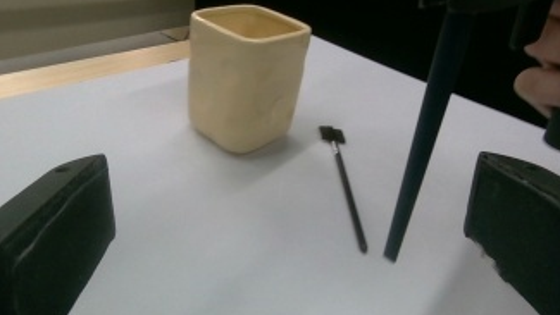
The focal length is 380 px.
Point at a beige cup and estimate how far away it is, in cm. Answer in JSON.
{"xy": [250, 42], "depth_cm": 27.7}
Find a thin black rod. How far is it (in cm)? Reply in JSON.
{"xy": [454, 40], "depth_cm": 10.4}
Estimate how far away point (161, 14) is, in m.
1.709
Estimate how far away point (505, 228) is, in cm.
8.0
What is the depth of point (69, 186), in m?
0.069
